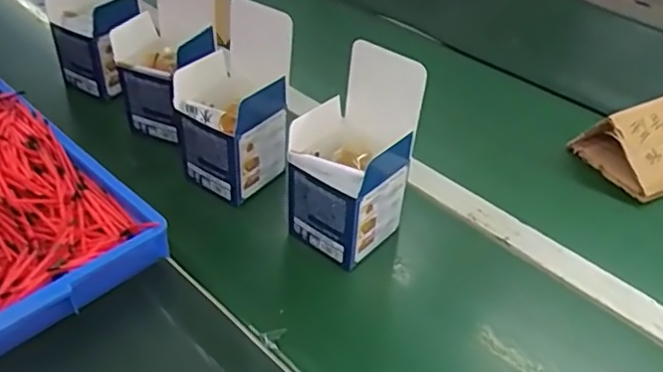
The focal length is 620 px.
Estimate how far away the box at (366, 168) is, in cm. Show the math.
Endpoints: (369, 41), (327, 257)
True span ≈ 20.2 cm
Span in the image = √((369 − 327)² + (257 − 41)²) = 220 px
Depth = focal length × true span / span in the image = 620 × 20.2 / 220 = 56.9 cm
